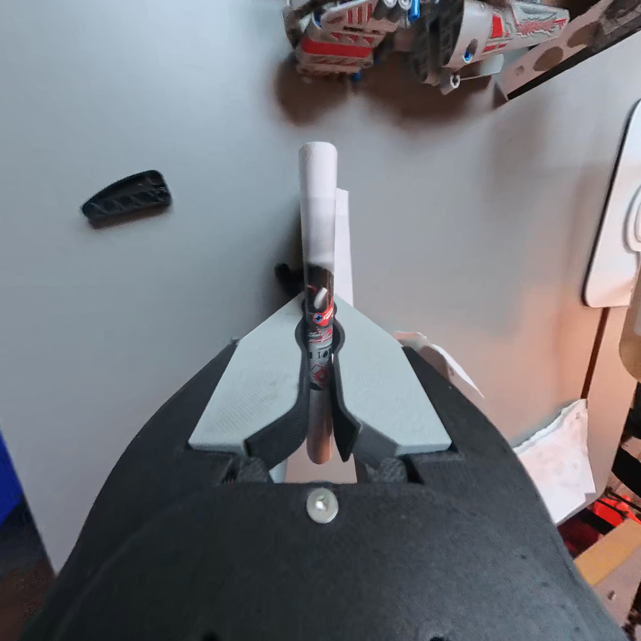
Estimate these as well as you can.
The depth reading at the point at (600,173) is 286 mm.
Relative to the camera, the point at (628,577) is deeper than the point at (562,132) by 194 mm.
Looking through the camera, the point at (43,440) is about 145 mm away.
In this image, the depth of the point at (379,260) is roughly 204 mm.
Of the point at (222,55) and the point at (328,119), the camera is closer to the point at (222,55).
